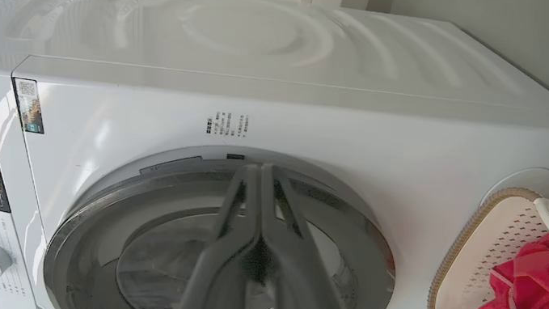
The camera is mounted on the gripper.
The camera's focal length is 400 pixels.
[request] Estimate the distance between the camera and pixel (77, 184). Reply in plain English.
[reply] Relative to the camera, pixel (77, 184) sits at a depth of 0.451m.
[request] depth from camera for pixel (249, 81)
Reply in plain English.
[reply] The distance from the camera to pixel (249, 81) comes out to 0.435m.
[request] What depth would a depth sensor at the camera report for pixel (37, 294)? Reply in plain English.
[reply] Pixel (37, 294) is at a depth of 0.564m.
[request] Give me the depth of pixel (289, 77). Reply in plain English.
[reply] In camera coordinates, pixel (289, 77) has a depth of 0.456m.
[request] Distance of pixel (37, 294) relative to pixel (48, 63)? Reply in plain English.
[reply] A string stretched from pixel (48, 63) to pixel (37, 294) would measure 0.353m.
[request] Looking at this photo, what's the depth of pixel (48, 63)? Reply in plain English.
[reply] The distance between the lens and pixel (48, 63) is 0.397m.
